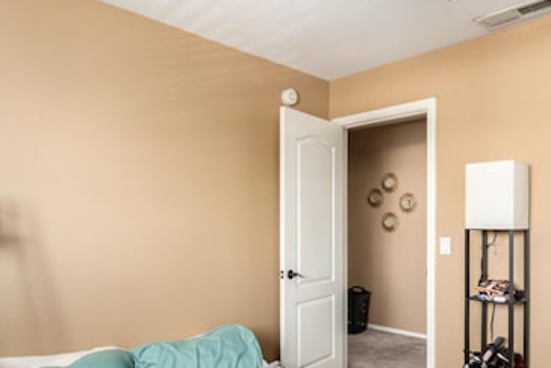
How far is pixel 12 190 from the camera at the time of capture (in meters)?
2.19

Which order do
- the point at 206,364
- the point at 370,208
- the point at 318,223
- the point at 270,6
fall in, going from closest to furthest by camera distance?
the point at 206,364 < the point at 270,6 < the point at 318,223 < the point at 370,208

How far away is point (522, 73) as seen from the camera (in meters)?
2.85

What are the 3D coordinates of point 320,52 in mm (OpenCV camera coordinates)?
(327, -945, 3332)

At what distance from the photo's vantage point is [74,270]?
2348 millimetres

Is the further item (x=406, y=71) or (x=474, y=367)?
(x=406, y=71)

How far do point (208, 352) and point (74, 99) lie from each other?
1550mm

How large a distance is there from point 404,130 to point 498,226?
293 cm

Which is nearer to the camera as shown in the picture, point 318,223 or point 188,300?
point 188,300

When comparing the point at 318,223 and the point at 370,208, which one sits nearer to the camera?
the point at 318,223

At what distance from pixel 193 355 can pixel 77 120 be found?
4.64ft

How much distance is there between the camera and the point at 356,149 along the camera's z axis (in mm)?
5881

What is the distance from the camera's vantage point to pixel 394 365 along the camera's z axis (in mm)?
4017

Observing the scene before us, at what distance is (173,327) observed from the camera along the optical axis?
271 cm

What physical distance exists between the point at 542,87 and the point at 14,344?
3307 millimetres

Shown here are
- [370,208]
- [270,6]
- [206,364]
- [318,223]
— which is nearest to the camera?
[206,364]

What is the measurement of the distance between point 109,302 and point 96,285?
128mm

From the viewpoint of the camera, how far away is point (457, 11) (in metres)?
2.73

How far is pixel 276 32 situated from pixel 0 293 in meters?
2.21

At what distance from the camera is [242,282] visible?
3.14m

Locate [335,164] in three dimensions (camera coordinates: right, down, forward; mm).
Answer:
(495, -148, 3664)

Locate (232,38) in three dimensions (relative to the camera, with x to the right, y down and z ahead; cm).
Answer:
(-29, -97, 310)

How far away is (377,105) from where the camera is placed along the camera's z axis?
3619 mm
